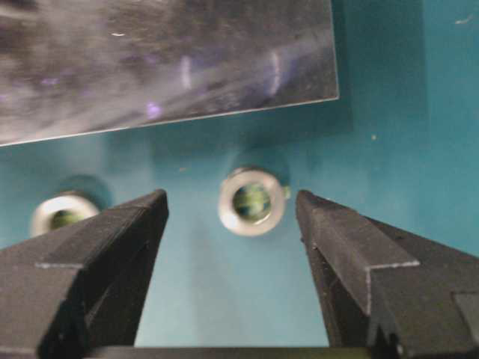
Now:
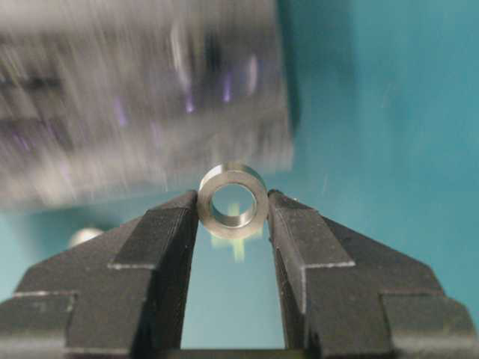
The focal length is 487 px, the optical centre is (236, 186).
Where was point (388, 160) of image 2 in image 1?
[460, 111]
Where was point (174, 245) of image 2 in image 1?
on the gripper
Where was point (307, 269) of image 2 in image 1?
on the gripper
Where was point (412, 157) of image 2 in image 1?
out of view
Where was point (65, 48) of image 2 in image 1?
out of view
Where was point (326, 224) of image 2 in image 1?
on the gripper
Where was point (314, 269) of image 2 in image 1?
on the gripper
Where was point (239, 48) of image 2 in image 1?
out of view
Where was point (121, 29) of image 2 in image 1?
out of view
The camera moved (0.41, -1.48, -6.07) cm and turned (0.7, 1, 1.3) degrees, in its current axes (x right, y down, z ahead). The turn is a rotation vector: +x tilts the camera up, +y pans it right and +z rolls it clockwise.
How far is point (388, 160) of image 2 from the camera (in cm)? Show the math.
Same point in image 1: (460, 111)
Lens distortion: small
With the camera's turn undone = (460, 111) rotated by (-0.7, -1, -1.3) degrees = (448, 113)
Shift in x = 448 - 388 = 60 px
Pixels from centre = 448 - 236 = 212 px
Depth = (focal length × move right - pixels from centre × move ahead) / shift = (487 × 0.41 - 212 × (-6.07)) / 60 = (199.67 - (-1286.84)) / 60 = 1486.51 / 60 = 24.8 cm
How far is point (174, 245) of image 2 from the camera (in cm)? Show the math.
Same point in image 1: it moves with the camera, so can't triangulate
Estimated depth ≈ 11.7 cm
